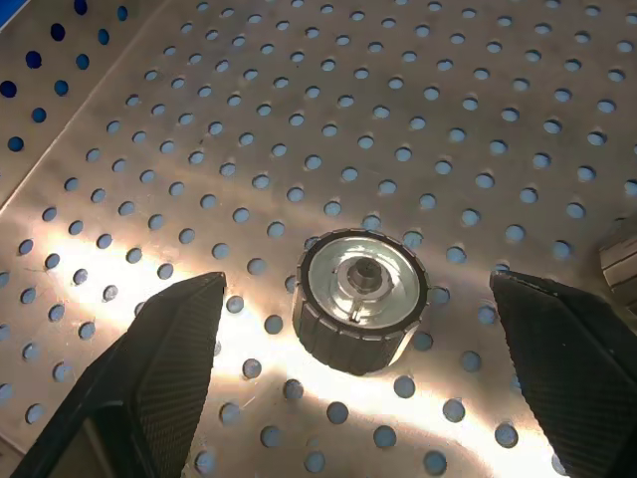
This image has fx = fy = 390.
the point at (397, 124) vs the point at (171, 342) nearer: the point at (171, 342)
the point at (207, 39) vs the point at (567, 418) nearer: the point at (567, 418)
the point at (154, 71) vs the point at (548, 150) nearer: the point at (548, 150)
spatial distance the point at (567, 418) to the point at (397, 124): 15cm
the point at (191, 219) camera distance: 18cm
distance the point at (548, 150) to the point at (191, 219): 17cm
